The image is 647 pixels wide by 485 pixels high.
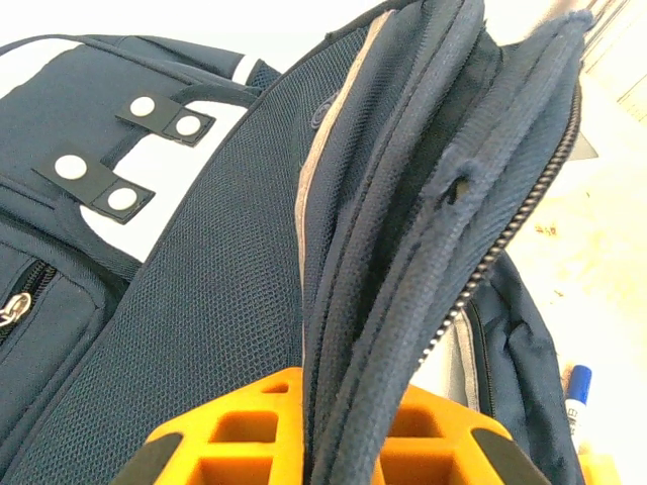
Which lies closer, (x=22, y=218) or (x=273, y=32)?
(x=22, y=218)

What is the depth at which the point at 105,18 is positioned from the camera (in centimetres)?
34.6

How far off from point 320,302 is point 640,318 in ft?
1.420

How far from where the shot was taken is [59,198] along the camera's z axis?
0.193 meters

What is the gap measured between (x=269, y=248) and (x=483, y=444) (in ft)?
0.354

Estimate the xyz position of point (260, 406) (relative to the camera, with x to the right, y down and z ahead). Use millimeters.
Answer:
(-11, 31, 72)

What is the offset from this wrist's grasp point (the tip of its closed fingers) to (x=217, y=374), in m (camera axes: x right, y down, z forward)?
(-0.036, 0.012, 0.042)

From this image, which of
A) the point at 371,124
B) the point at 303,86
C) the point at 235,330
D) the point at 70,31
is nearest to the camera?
the point at 371,124

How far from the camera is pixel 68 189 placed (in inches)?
7.61

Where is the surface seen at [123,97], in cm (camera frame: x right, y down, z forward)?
(-11.8, -8.6, 23.5)

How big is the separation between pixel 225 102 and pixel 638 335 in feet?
1.336

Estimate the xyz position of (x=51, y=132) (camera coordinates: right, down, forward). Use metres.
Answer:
(-0.146, -0.058, 0.212)

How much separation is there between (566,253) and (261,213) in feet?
1.172

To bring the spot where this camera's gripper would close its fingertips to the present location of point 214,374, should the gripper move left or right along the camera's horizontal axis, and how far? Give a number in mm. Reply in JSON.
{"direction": "left", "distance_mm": 37}

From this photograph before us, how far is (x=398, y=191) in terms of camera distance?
6.6 cm

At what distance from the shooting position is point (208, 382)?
135mm

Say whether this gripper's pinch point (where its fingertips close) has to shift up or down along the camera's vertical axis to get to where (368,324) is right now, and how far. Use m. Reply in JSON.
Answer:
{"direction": "up", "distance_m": 0.022}

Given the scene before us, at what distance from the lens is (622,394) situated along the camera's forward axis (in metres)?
0.321

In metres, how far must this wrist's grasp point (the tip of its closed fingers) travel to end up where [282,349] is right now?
0.044

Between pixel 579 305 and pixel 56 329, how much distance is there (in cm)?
40.3

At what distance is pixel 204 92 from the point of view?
0.796 feet

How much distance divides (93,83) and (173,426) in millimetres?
239

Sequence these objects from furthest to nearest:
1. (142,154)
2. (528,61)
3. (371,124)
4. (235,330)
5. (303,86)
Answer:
(142,154)
(303,86)
(235,330)
(371,124)
(528,61)

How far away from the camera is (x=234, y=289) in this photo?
0.486 feet

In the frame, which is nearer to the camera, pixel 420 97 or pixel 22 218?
pixel 420 97

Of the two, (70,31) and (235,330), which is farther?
(70,31)

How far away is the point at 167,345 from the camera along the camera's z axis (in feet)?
0.473
